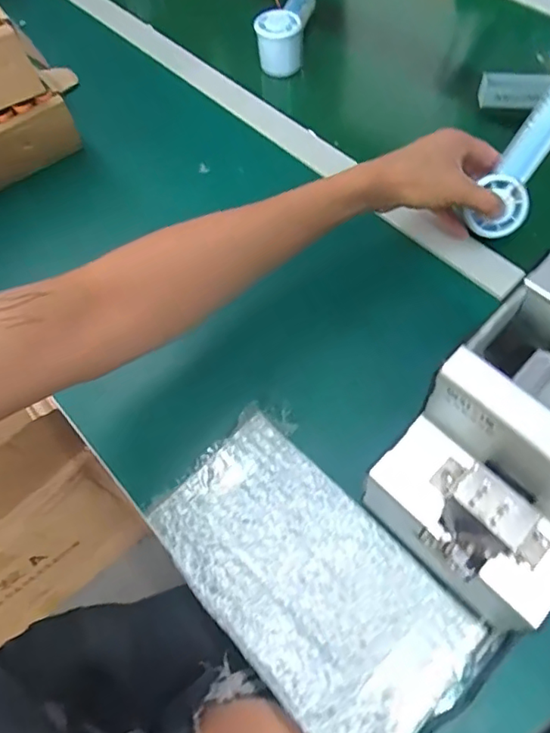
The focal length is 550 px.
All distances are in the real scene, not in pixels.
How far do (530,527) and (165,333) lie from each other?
10.51 inches

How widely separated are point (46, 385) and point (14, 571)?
688 mm

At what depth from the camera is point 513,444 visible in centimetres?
33.5

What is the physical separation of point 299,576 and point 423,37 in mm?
1976

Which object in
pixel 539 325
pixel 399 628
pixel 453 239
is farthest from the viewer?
pixel 453 239

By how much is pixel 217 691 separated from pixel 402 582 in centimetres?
20.4

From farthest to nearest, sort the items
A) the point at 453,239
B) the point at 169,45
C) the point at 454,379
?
1. the point at 169,45
2. the point at 453,239
3. the point at 454,379

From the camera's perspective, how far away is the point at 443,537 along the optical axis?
0.335 metres

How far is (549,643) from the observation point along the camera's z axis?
395 mm

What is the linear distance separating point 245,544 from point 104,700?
207 millimetres

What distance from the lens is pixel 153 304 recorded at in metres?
0.377

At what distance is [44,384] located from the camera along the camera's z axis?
343 mm

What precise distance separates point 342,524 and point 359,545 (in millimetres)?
19

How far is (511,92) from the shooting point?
57.6 cm

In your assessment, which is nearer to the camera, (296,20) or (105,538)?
(296,20)

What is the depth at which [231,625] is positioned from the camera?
0.388 meters

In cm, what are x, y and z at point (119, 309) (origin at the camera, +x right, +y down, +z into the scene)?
(-10.2, -3.9, 36.4)

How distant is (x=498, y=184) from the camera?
0.476 meters

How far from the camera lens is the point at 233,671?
0.490 m

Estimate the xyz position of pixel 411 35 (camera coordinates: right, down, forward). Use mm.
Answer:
(482, -1164, 1798)

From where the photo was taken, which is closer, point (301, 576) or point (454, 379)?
point (454, 379)

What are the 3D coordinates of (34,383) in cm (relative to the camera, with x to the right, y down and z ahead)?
(-14.1, 0.9, 33.2)

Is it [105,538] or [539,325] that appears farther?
[105,538]
